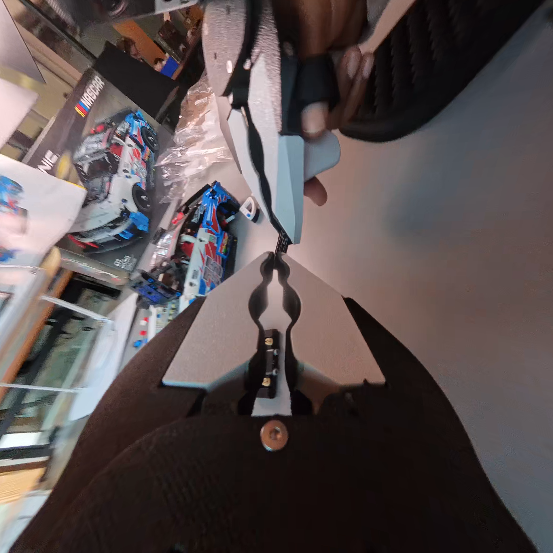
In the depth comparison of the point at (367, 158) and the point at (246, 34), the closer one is the point at (246, 34).
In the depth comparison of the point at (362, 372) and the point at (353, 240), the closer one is the point at (362, 372).
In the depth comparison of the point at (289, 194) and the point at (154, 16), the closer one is the point at (289, 194).
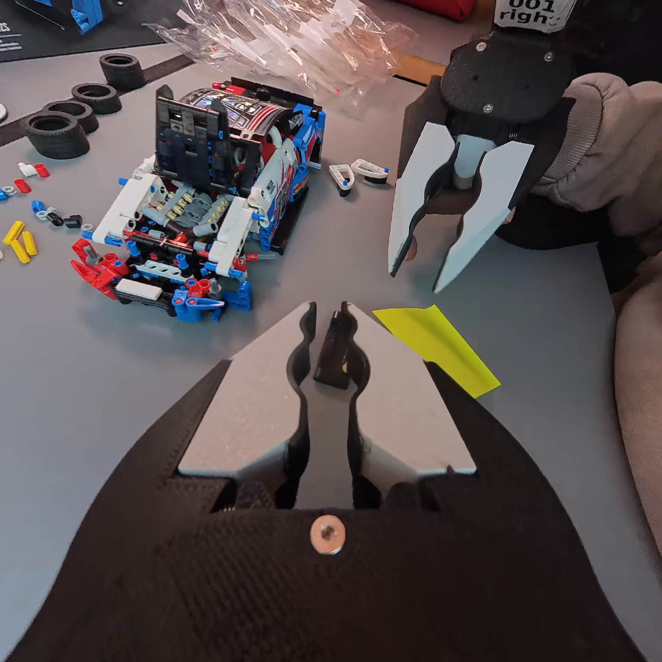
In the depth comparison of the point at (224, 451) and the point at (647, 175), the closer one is the point at (224, 451).
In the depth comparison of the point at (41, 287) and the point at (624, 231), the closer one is the point at (41, 287).
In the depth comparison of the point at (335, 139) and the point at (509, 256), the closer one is the point at (509, 256).
